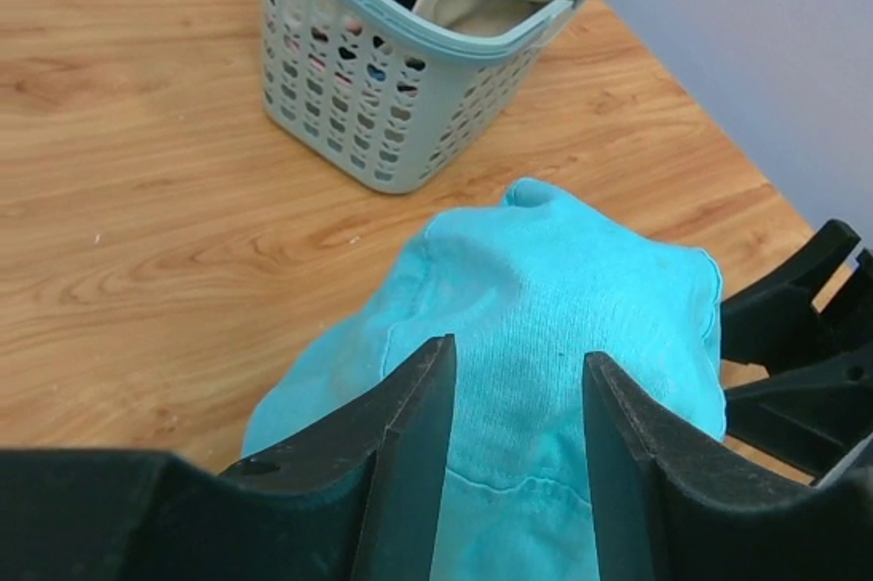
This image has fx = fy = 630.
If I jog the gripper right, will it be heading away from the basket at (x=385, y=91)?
Yes.
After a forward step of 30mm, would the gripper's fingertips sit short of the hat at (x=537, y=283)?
Yes.
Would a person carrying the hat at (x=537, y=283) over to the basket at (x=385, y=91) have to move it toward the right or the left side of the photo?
Left.
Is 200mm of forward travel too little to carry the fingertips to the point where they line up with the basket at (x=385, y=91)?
Yes.
